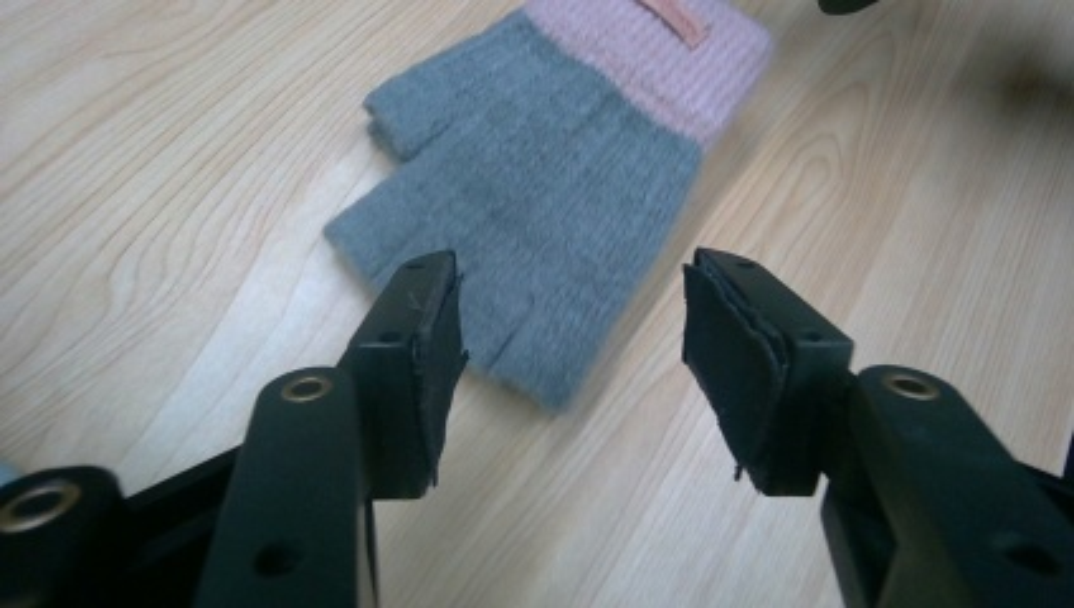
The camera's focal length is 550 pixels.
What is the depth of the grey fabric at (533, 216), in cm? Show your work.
True span: about 10.9 cm
Endpoints: (370, 96), (633, 290)
Span in the image = sqrt((633 - 370)^2 + (290 - 96)^2) = 327 px
Distance from the camera = focal length * true span / span in the image = 550 * 10.9 / 327 = 18.3 cm
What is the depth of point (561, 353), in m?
0.169
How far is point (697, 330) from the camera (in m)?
0.104
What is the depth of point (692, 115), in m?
0.179
